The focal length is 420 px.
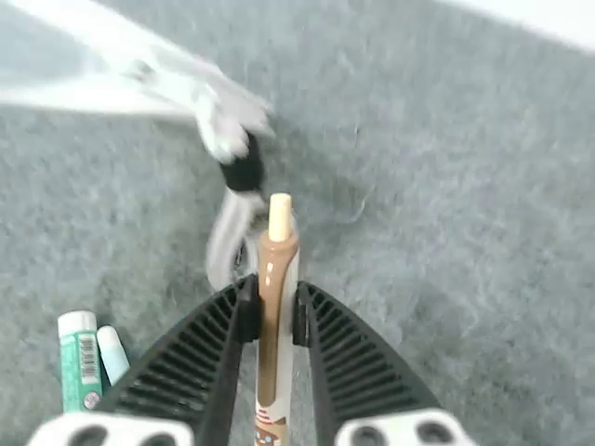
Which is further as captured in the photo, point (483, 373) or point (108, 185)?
point (108, 185)

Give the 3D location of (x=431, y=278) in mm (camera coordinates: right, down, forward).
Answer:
(81, 35, 270)

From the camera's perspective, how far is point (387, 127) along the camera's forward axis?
1.089 ft

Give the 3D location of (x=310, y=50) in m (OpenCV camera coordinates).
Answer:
(0.003, -0.155, 0.377)

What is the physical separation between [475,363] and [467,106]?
20.4 cm

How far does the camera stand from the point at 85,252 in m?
0.286

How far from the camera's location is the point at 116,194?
0.307m

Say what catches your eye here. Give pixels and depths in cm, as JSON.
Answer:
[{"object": "brown pen", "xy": [274, 266], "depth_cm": 11.6}, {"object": "glue stick", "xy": [79, 366], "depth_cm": 23.5}]

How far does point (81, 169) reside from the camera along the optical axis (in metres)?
0.318

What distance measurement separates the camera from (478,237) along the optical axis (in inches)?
11.14

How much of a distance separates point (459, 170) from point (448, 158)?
13 millimetres

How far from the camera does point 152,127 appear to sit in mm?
337

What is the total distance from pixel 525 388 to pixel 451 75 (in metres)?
0.250

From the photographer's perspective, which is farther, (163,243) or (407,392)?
(163,243)

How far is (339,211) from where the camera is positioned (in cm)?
29.6

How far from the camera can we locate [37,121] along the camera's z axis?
1.122ft

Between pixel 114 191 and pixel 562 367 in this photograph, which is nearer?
pixel 562 367
